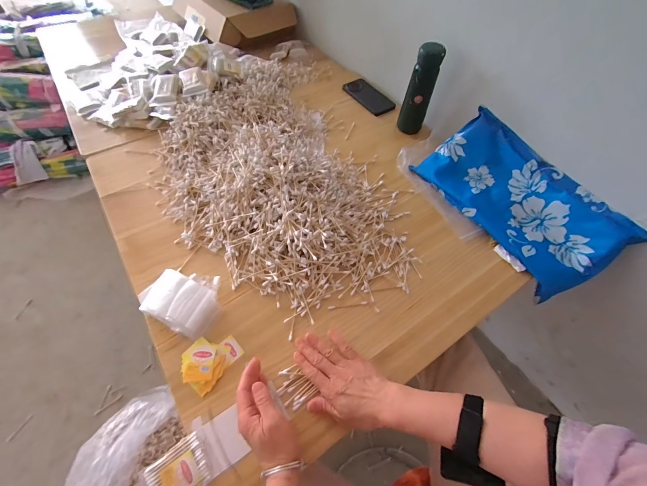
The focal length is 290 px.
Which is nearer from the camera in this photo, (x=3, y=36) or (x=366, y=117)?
(x=366, y=117)

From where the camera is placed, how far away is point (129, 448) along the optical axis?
617 mm

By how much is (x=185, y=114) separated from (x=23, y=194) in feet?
3.45

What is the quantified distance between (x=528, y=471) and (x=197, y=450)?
0.38m

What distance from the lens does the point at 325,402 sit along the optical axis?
1.287 ft

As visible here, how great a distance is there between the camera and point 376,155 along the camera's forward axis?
0.66 metres

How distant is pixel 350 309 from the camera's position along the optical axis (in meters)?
0.48

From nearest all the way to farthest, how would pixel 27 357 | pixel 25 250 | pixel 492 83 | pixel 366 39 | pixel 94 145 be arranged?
pixel 492 83
pixel 94 145
pixel 366 39
pixel 27 357
pixel 25 250

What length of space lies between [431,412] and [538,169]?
45.4cm

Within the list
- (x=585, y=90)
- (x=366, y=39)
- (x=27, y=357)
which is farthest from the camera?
(x=27, y=357)

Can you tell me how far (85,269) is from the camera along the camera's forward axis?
1.00 meters

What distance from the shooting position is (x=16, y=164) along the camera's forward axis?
44.53 inches

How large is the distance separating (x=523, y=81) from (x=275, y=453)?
2.211 ft

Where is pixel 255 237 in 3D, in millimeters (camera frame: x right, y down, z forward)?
(-119, -9, 501)

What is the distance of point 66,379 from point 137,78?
2.951 feet

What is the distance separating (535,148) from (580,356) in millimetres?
442

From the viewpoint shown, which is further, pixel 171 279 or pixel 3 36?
pixel 3 36

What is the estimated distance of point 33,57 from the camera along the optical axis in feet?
3.73

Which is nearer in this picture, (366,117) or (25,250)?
(366,117)

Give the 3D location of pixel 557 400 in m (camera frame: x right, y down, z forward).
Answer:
(0.564, 0.381, 0.694)

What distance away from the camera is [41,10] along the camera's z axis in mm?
1615

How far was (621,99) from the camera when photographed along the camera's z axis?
0.35 m

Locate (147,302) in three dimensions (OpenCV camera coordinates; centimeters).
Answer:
(-27.5, 9.3, 44.9)
